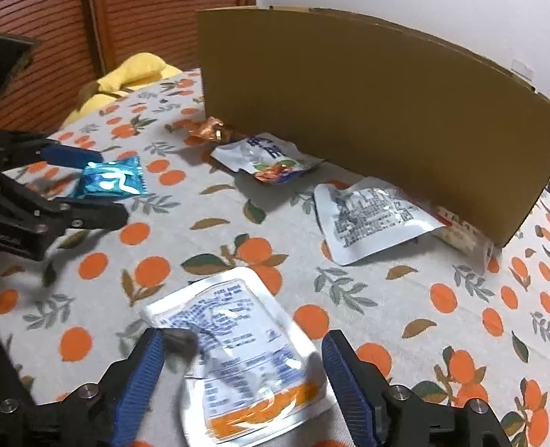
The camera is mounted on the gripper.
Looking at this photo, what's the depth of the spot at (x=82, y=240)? 6.6in
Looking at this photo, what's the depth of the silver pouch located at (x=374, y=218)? 6.8in
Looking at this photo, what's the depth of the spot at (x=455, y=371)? 4.7in
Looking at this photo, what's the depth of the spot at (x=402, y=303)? 5.9in
